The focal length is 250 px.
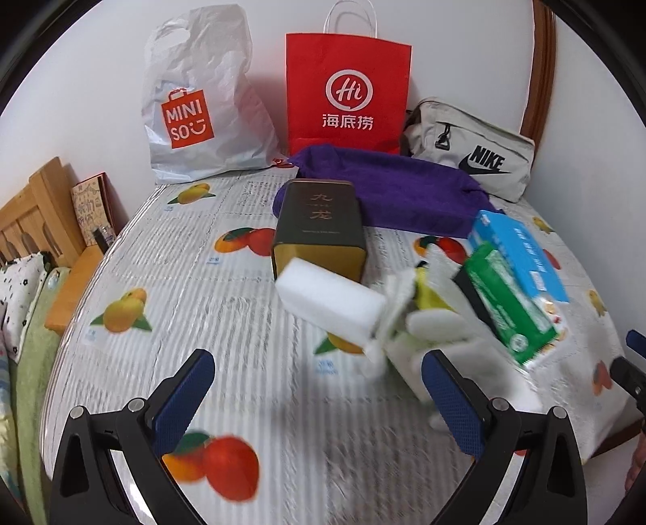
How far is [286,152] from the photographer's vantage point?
46.9 centimetres

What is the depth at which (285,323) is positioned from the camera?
0.215 m

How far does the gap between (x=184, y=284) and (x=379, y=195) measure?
304mm

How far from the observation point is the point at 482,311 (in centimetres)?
17.7

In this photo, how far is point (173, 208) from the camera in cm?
34.0

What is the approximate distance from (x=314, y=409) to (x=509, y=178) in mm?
601

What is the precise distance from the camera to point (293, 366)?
0.615 feet

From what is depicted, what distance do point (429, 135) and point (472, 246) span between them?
0.941ft

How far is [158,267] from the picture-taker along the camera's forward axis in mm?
254

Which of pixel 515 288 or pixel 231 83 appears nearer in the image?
pixel 515 288

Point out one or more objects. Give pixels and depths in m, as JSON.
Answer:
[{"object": "table", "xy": [250, 307], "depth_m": 0.225}]

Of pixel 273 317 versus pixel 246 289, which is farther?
pixel 246 289

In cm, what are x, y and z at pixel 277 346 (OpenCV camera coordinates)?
(-3.4, 5.5, 19.9)

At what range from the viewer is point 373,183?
39.9 centimetres

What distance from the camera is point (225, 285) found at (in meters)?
0.242

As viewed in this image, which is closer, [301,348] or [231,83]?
[301,348]

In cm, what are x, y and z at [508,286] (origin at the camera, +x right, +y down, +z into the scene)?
(18.3, 0.6, 18.9)

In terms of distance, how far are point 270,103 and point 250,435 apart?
592mm
